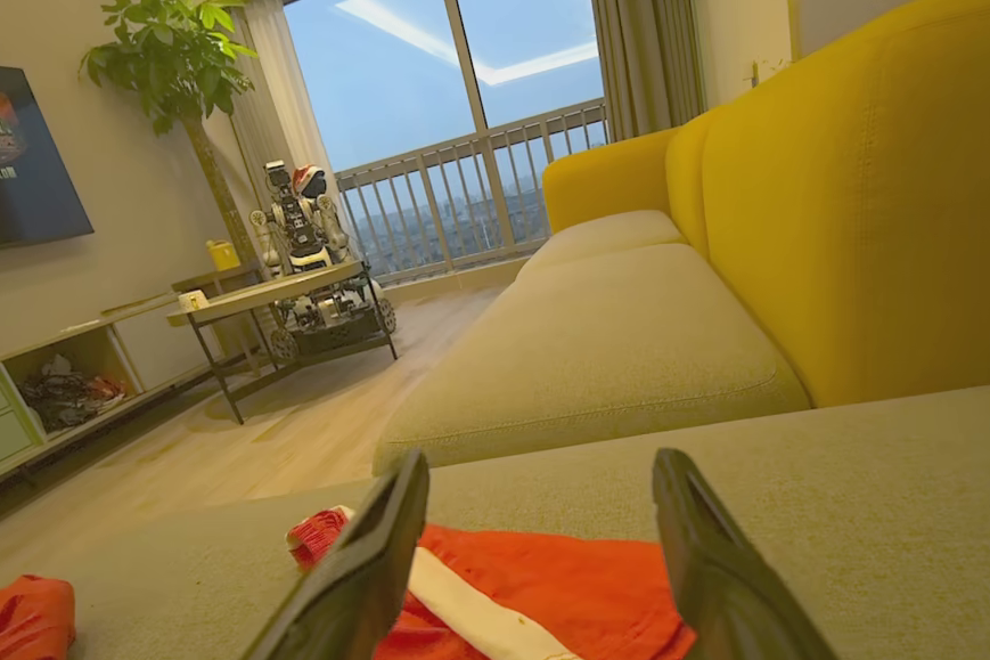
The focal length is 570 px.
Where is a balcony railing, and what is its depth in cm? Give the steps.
Position in the image: (432, 218)
Endpoints: (466, 135), (501, 259)
Apparent size = sqrt((501 - 466)^2 + (259 - 135)^2) = 129 px
Actual size: about 72.3 cm
Distance from the camera = focal length * actual size / apparent size = 570 * 72.3 / 129 = 319.5 cm
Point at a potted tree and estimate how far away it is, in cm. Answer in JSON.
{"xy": [169, 58], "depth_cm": 227.7}
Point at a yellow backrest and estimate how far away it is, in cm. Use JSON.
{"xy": [948, 172], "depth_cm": 44.0}
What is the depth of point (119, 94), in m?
2.42
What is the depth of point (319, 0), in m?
2.98
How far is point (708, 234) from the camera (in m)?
1.36
